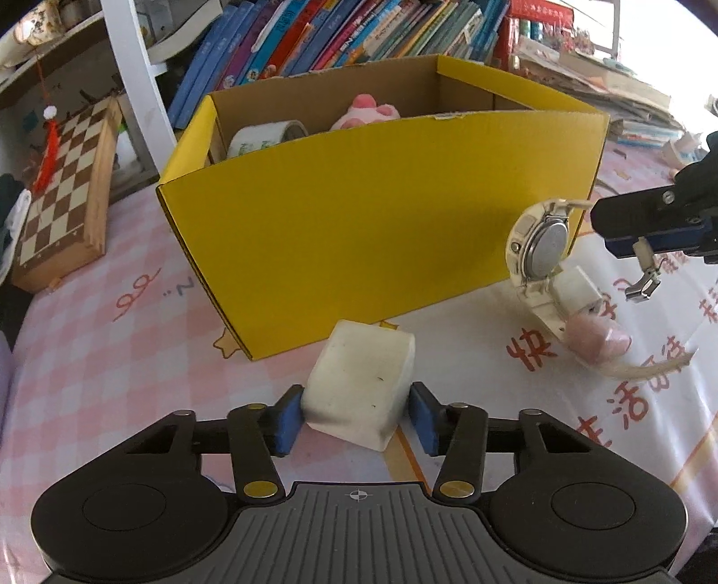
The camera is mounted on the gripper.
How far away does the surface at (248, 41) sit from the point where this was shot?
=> 14 inches
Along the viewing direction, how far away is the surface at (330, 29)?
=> 15 inches
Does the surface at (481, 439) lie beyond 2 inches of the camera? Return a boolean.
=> True
